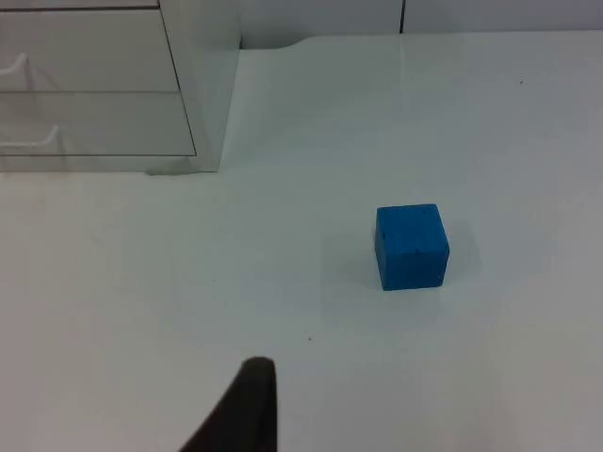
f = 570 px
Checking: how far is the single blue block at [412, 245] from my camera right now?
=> ~436mm
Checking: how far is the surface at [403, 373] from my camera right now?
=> ~425mm
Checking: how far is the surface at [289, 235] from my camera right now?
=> ~514mm
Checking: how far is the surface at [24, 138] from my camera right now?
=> ~546mm
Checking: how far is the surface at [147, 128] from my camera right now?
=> ~532mm
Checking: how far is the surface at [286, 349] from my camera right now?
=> ~442mm
